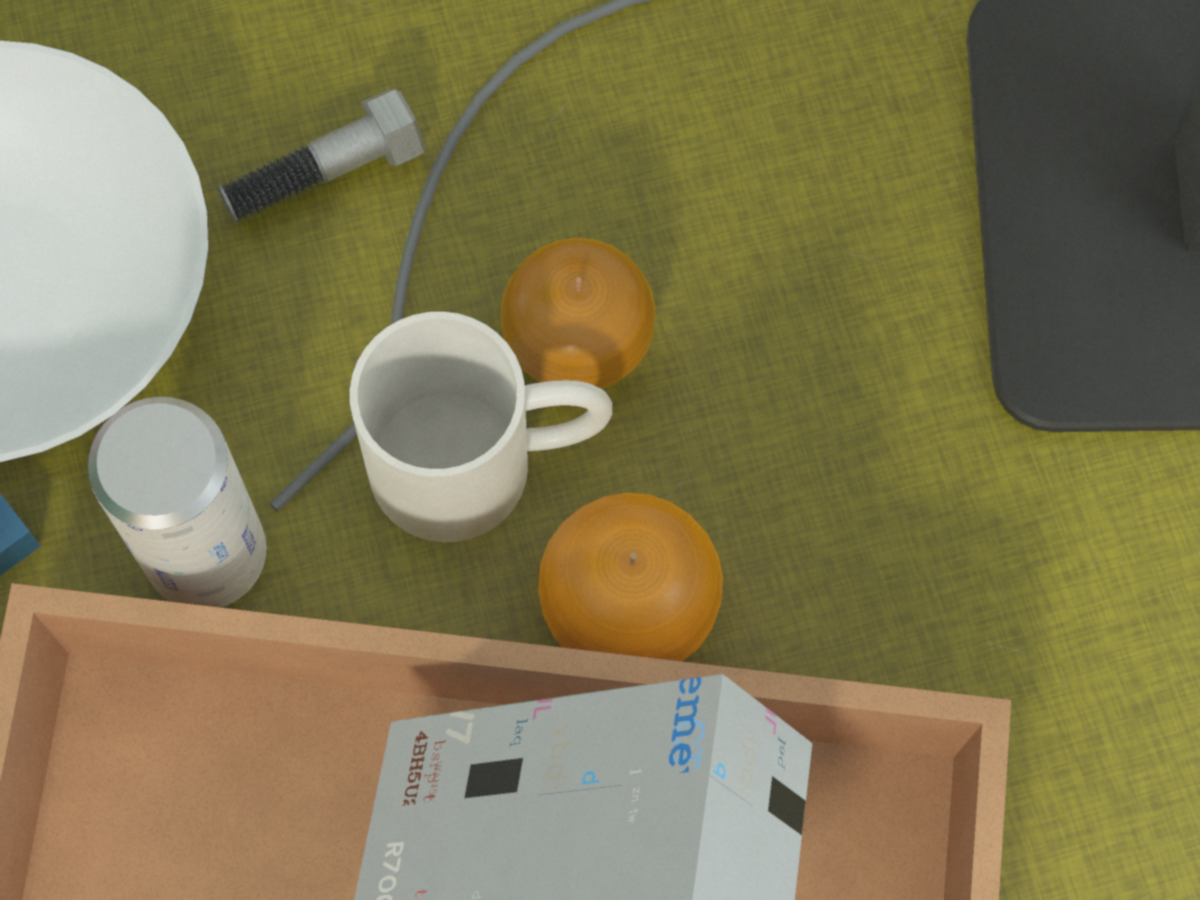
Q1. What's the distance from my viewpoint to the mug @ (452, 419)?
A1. 1.045 metres

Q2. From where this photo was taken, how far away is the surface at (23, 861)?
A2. 0.973 metres

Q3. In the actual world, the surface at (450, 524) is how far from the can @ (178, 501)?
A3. 0.146 metres

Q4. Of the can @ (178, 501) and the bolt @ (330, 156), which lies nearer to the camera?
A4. the can

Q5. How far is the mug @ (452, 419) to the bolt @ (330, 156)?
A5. 0.131 metres

